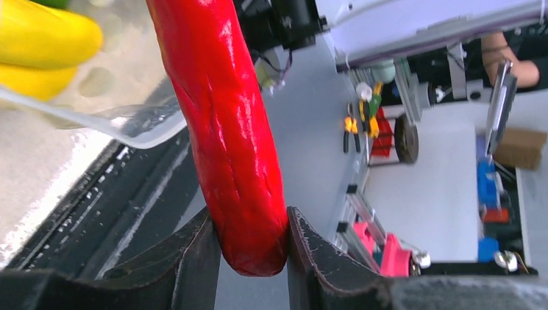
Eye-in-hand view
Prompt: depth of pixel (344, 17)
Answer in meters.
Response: Approximately 0.424 m

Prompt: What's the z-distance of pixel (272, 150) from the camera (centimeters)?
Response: Approximately 11.3 cm

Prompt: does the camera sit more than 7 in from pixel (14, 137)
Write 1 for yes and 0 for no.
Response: 1

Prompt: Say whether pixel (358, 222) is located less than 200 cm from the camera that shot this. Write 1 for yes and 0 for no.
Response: 1

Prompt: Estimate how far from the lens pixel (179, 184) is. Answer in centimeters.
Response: Approximately 40.4 cm

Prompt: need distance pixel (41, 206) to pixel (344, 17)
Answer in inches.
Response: Approximately 16.1 in

